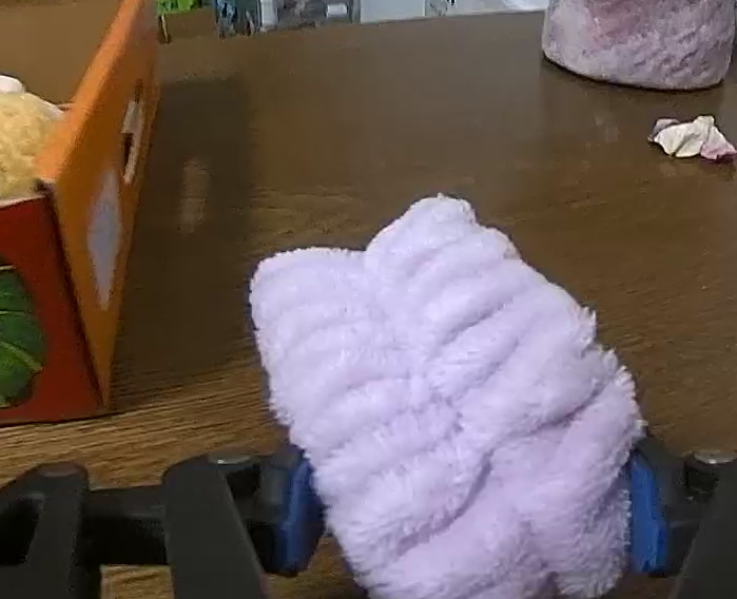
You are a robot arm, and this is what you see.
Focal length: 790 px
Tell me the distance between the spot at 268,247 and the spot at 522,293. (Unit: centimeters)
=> 15.8
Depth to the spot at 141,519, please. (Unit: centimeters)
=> 10.1
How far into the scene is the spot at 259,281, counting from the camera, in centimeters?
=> 15.3
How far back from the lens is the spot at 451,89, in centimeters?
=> 38.7
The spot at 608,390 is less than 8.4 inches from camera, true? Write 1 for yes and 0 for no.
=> 1
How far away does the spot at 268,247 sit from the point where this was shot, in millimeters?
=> 276
